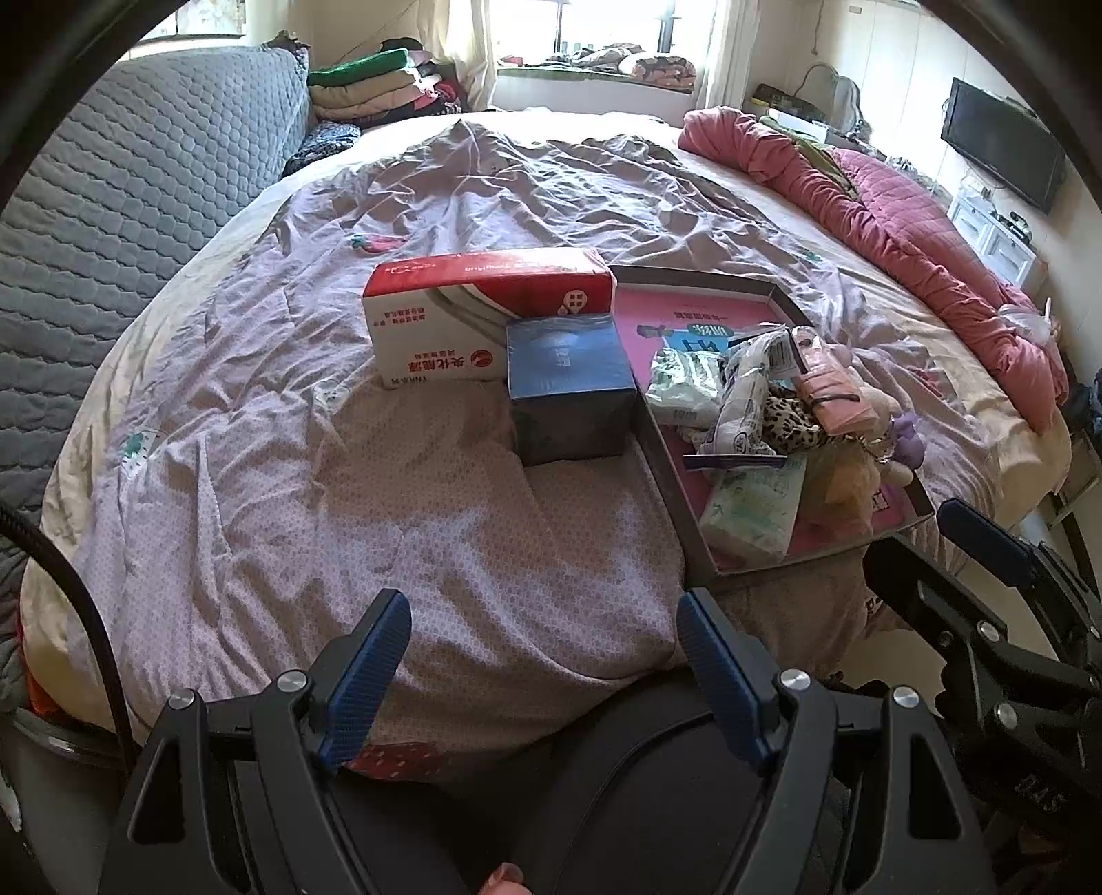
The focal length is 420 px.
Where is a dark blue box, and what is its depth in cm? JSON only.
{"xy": [569, 393], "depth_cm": 23.6}
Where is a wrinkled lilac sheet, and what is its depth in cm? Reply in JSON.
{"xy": [345, 448], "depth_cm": 26.9}
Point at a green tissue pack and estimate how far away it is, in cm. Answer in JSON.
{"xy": [755, 507], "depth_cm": 21.4}
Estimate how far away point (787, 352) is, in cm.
21.9
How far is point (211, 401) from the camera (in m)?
0.293
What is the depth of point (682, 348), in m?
0.343
